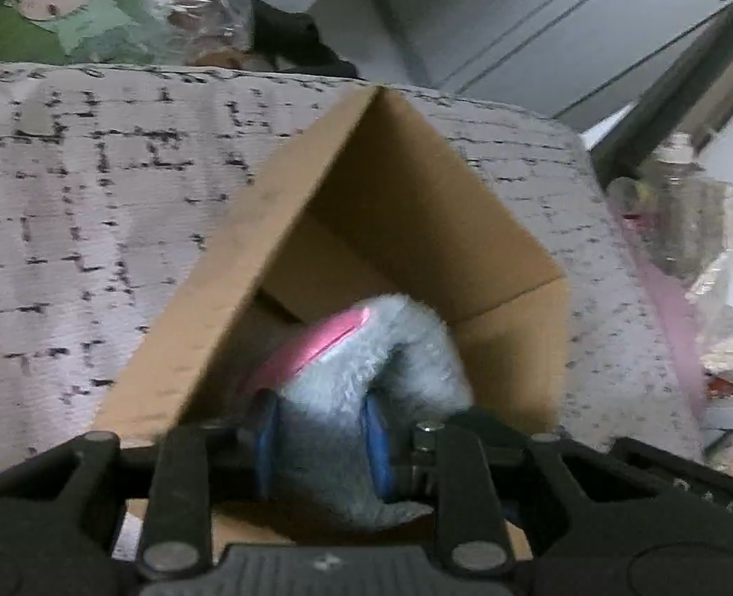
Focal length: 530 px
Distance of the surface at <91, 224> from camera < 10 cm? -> No.
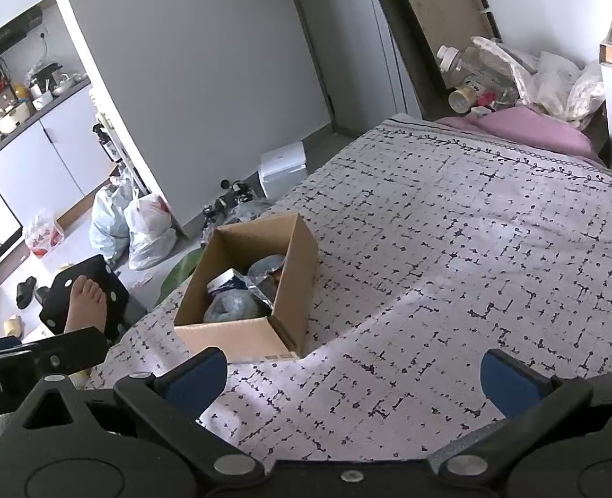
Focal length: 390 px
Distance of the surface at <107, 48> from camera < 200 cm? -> Yes.
